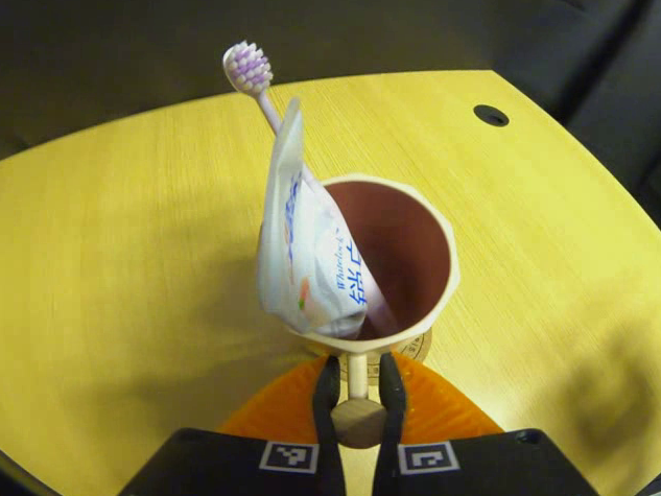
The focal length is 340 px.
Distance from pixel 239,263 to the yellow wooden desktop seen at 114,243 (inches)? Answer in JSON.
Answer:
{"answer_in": 4.9}
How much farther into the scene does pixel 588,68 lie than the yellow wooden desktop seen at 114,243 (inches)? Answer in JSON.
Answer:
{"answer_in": 6.6}
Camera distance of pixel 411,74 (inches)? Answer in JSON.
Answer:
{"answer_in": 16.5}
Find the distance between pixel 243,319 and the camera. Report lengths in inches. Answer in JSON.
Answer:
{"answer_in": 9.3}
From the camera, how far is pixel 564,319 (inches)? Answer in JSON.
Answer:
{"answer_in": 9.4}
